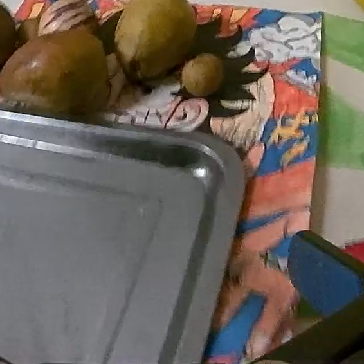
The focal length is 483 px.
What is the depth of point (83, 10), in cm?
33.5
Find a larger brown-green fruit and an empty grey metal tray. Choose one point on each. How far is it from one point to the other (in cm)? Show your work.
Larger brown-green fruit: at (154, 31), depth ≈ 31.0 cm
Empty grey metal tray: at (11, 184), depth ≈ 30.0 cm
Difference in the image plane ≈ 13.4 cm
Depth difference = 31.0 - 30.0 = 1.0 cm
Total distance = √(difference in the image plane² + depth difference²) = √(13.4² + 1.0²) = 13.4 cm
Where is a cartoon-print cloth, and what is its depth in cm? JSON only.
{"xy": [282, 88], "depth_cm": 31.1}
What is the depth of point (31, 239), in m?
0.271
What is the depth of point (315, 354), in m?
0.059
